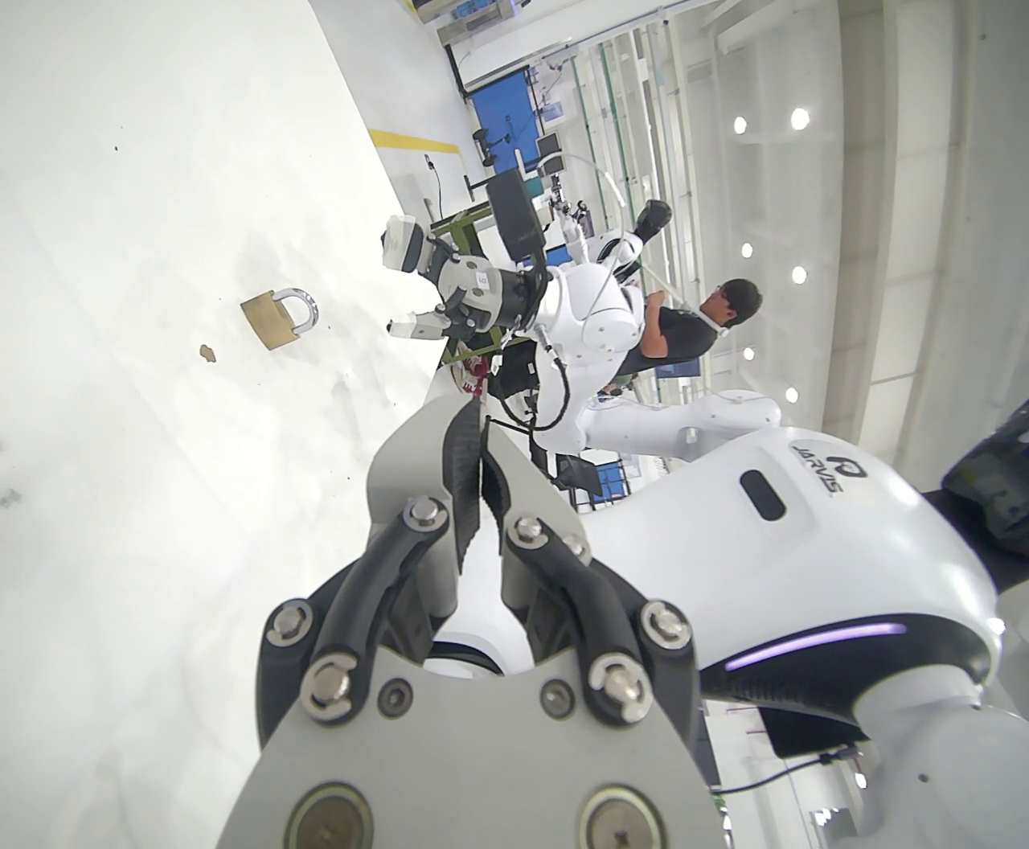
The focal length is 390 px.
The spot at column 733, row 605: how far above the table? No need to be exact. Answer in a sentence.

It's 34 cm up.

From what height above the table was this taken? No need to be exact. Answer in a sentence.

It's 26 cm up.

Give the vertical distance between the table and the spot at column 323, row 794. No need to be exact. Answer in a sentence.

It's 22 cm up.

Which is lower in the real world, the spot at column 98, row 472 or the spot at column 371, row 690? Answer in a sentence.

It's the spot at column 98, row 472.

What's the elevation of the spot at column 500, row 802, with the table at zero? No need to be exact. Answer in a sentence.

Its height is 24 cm.

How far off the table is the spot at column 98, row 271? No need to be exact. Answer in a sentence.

It's 0 cm up.

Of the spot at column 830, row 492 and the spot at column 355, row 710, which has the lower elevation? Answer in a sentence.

It's the spot at column 355, row 710.

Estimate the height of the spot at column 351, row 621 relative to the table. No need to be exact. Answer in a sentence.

It's 21 cm up.

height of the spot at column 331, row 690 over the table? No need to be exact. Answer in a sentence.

Its height is 22 cm.

